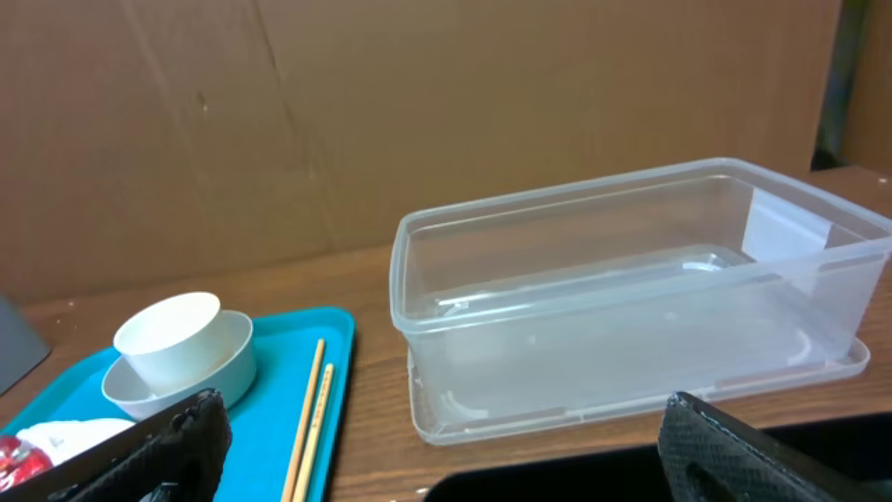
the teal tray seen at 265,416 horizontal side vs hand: left
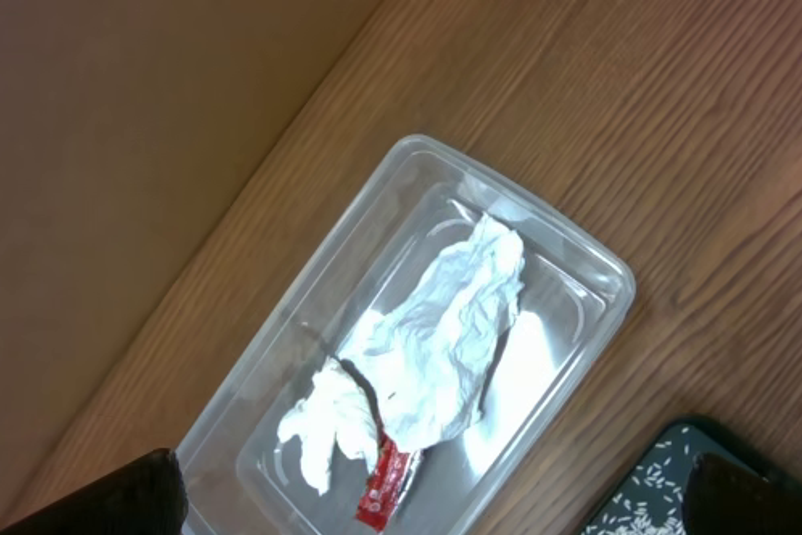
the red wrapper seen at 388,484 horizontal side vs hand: left
